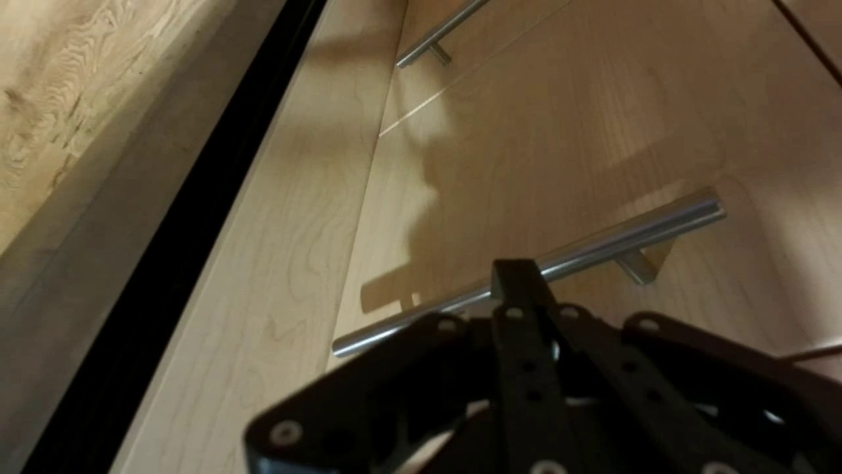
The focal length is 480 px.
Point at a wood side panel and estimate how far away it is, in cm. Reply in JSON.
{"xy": [295, 277], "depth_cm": 33.1}
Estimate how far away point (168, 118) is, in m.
0.371
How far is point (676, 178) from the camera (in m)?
0.214
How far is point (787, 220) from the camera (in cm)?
17.3
